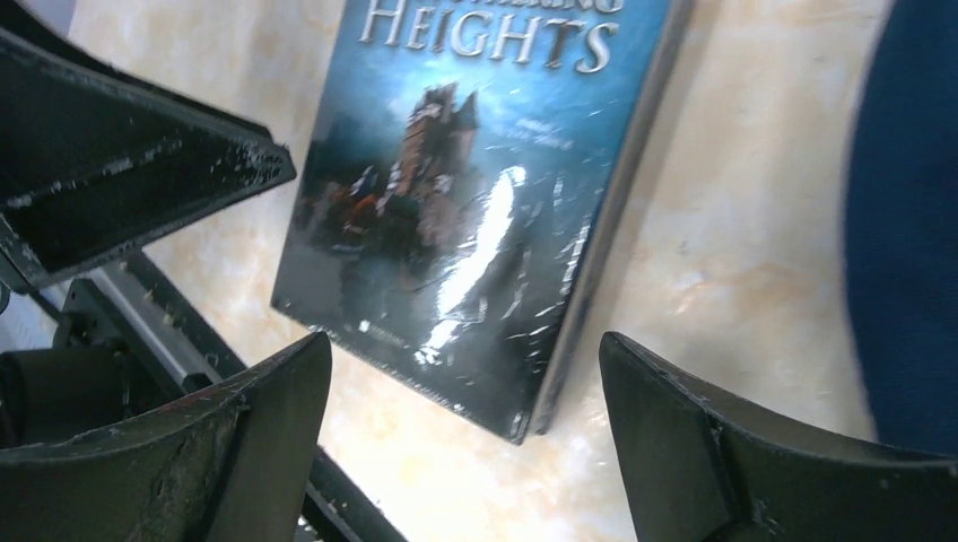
Work out how far left or right the dark book @ (490, 96) is from the claw. Use inches. right 0.3
What's the forward offset of the dark book @ (490, 96) from the fingertips along the tool axis (inches)? Leave out the unit. 3.6
